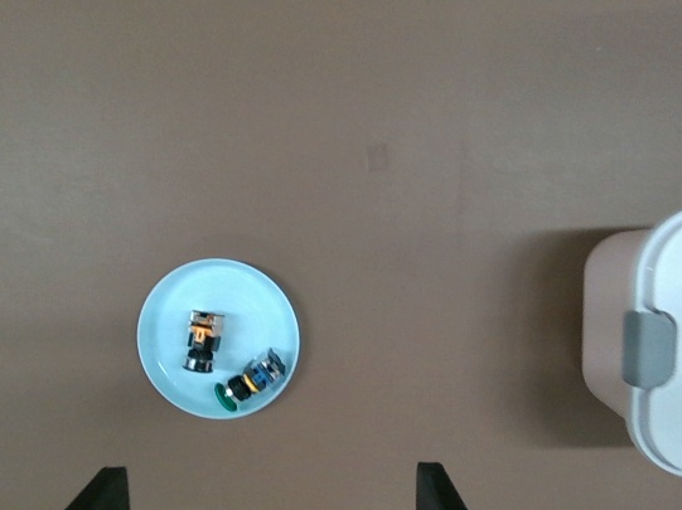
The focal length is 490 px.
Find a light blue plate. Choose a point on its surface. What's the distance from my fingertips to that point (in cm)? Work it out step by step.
Where the fingertips would meet: at (275, 475), depth ≈ 16.4 cm
Light blue plate: at (231, 289), depth ≈ 56.2 cm
Forward = object depth - fingertip depth = 56.2 - 16.4 = 39.8 cm
Right of the fingertips ≈ -7.6 cm
Down from the fingertips ≈ -6.5 cm
Total distance = sqrt(forward^2 + right^2 + down^2) = sqrt(39.8^2 + (-7.6)^2 + (-6.5)^2) = 41.0 cm
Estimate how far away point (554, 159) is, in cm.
53.5
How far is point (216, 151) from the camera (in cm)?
54.7
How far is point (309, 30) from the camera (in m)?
0.529
